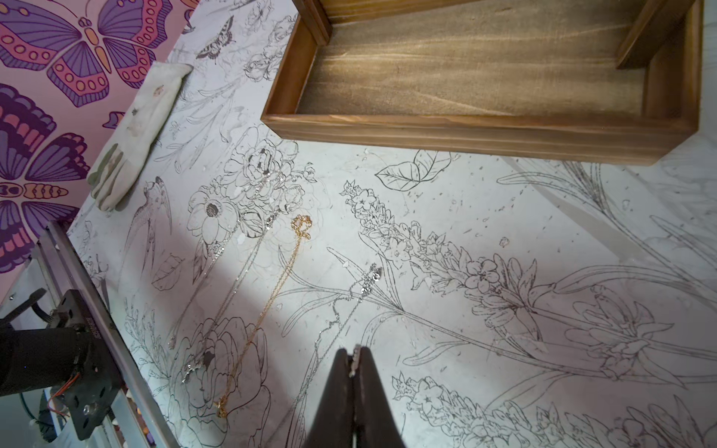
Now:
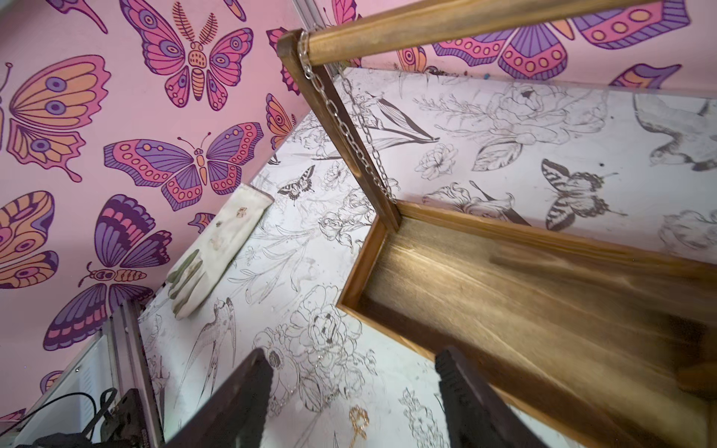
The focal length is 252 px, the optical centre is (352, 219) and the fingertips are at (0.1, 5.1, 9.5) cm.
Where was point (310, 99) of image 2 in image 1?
out of view
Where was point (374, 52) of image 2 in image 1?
out of view
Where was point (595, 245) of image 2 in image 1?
out of view
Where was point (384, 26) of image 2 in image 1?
out of view
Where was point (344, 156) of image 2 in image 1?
out of view
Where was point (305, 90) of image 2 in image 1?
out of view
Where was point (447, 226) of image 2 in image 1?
[382, 16]
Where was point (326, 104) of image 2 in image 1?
out of view
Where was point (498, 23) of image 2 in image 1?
out of view
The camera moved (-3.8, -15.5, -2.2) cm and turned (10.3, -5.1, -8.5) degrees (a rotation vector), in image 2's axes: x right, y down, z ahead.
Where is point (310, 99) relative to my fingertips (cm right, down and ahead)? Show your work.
Match in image 1: out of view, so can't triangulate
Depth ≈ 19.3 cm
Right of the camera ≈ -3.1 cm
Down from the camera ≈ -8.6 cm
Offset = (right, down, depth) - fingertips = (-3.1, -8.6, 19.3) - (0.1, 5.1, 9.5) = (-3.2, -13.7, 9.8) cm
Between the fingers? no
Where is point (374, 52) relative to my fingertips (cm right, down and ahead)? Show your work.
Match in image 1: out of view, so can't triangulate
Depth ≈ 14.1 cm
Right of the camera ≈ 1.3 cm
Down from the camera ≈ -8.7 cm
Offset = (right, down, depth) - fingertips = (1.3, -8.7, 14.1) - (0.1, 5.1, 9.5) = (1.2, -13.8, 4.6) cm
Between the fingers? no
